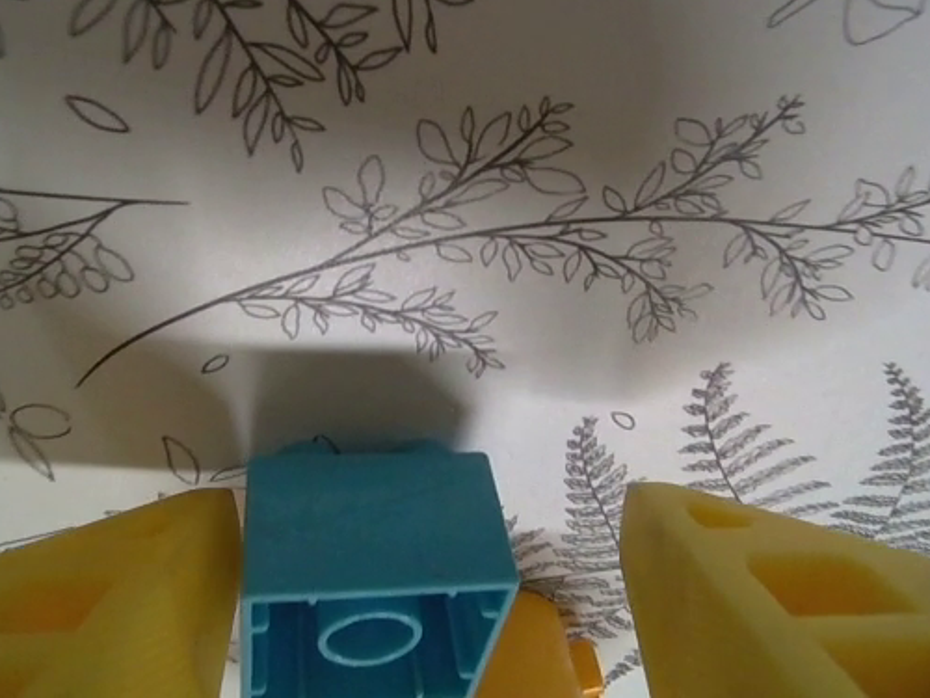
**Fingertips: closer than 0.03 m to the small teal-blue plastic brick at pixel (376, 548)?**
Yes

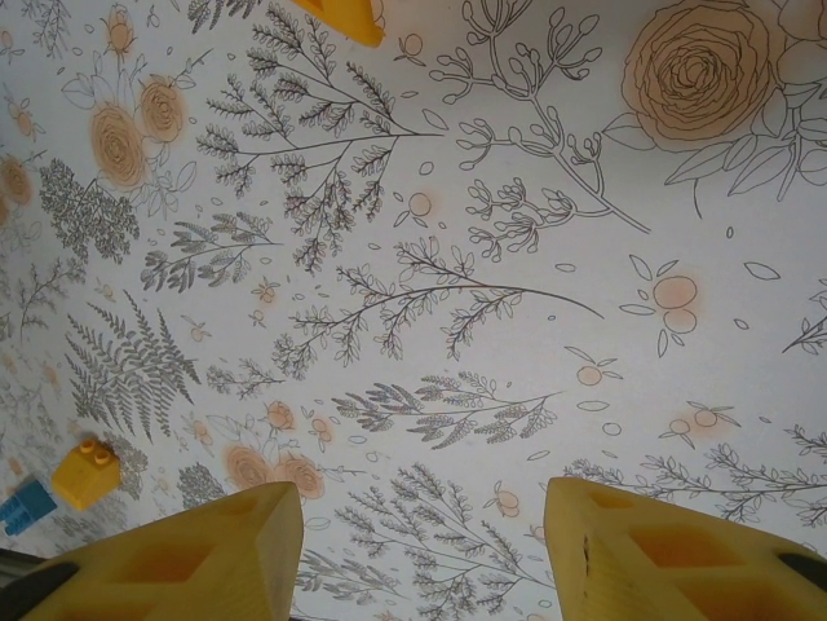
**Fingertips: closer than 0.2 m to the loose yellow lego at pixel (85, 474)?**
No

